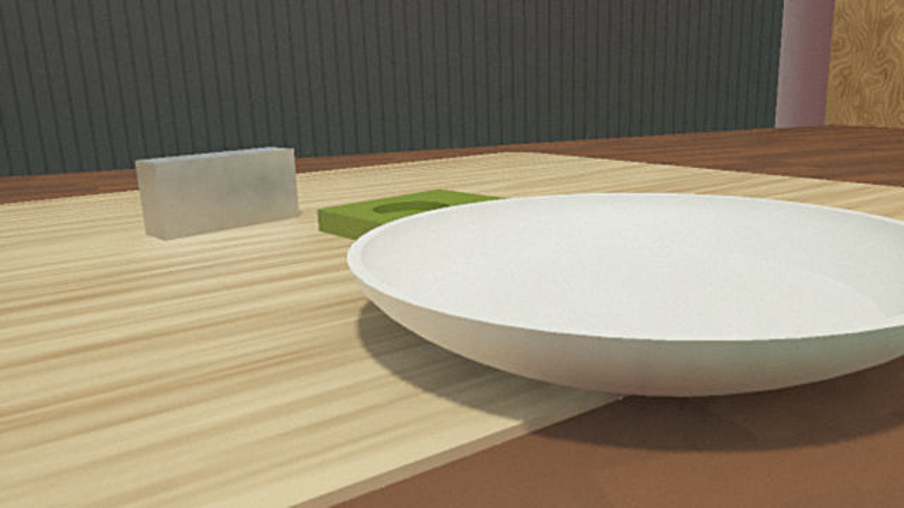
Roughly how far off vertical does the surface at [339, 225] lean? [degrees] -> 0
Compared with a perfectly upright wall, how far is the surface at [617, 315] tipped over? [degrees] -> 90
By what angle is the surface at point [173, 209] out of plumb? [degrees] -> 0
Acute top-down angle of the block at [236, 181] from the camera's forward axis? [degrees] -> 46
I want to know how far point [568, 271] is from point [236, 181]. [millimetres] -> 176
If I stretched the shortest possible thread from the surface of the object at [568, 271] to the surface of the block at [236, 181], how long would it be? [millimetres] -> 128
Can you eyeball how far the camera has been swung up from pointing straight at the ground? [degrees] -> 76
